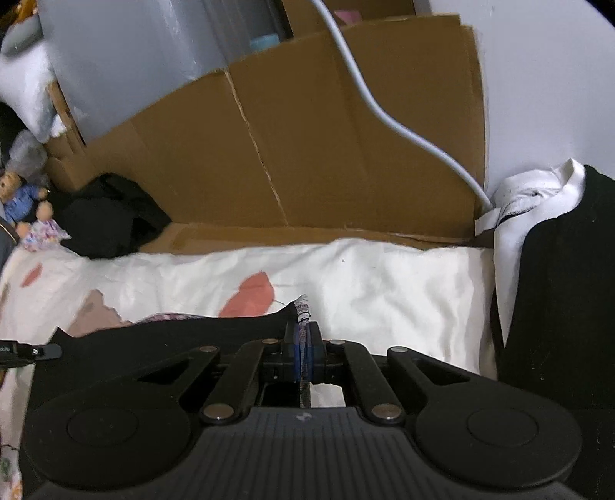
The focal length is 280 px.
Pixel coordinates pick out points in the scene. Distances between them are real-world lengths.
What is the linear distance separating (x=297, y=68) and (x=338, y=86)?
4.0 centimetres

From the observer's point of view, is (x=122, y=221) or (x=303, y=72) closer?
(x=303, y=72)

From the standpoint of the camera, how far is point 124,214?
1.476ft

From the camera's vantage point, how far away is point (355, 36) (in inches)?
6.44

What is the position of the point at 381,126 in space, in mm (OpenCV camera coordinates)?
(65, -112, 216)

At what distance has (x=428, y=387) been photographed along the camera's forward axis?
63mm

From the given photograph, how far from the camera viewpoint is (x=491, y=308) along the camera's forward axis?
0.594 feet

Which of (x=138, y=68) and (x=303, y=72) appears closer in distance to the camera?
(x=303, y=72)

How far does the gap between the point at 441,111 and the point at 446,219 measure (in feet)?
0.357

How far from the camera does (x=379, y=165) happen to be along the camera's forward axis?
246mm

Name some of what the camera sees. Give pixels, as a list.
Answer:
- black garment (173, 339)

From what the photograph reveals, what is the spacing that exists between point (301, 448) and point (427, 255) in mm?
211

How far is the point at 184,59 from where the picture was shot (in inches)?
12.52

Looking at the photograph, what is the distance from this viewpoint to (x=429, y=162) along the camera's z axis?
219mm

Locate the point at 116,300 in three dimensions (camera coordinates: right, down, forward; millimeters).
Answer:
(-263, 57, 335)

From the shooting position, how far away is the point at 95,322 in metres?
0.317

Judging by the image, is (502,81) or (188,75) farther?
(188,75)

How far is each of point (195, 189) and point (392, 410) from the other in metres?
0.412
